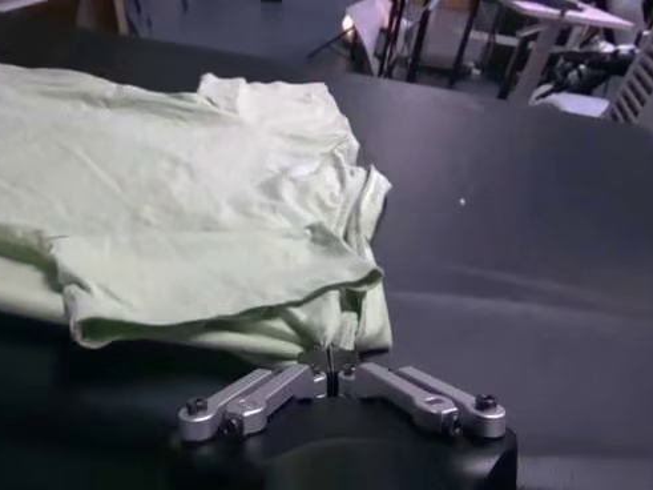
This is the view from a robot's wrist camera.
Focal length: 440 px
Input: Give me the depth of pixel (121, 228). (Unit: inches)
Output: 11
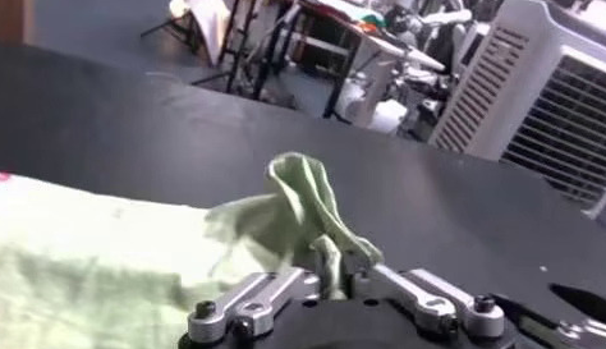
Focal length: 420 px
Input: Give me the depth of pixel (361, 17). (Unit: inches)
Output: 72
